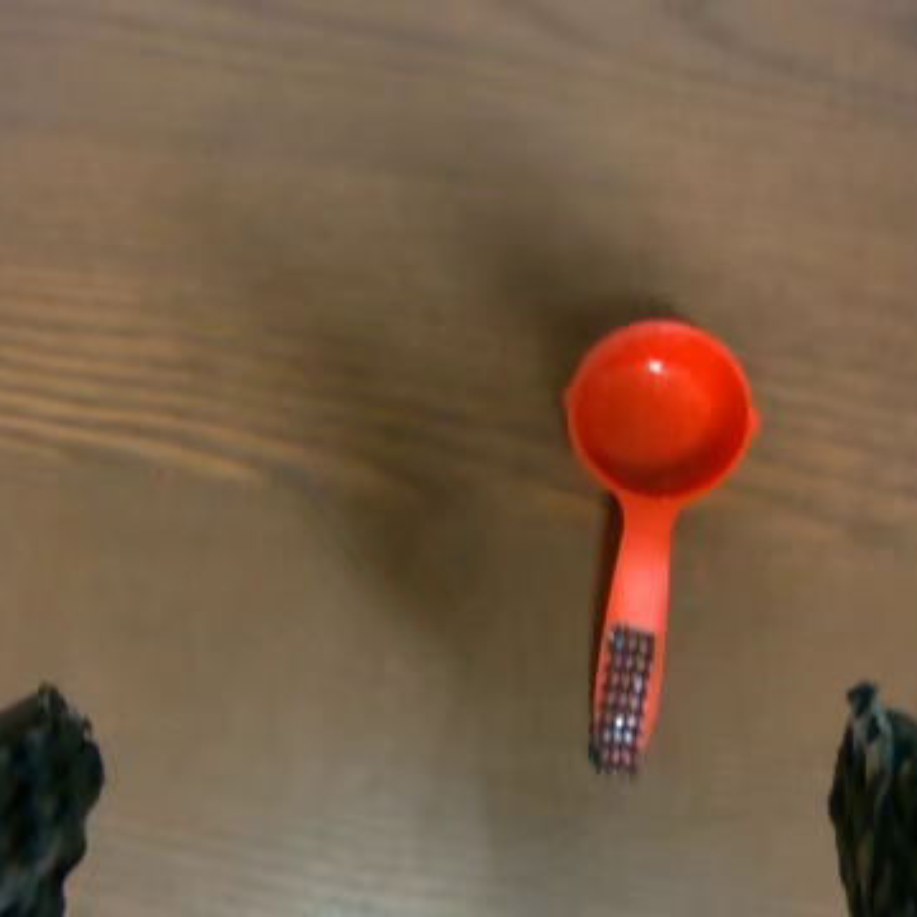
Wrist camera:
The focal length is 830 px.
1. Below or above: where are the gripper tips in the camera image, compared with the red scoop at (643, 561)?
below
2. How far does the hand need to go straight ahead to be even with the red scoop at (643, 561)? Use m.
0.168
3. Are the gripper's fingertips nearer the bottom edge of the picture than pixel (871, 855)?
no
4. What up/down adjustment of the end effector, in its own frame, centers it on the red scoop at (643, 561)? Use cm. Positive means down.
8.3
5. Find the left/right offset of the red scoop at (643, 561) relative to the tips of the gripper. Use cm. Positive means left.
-5.8
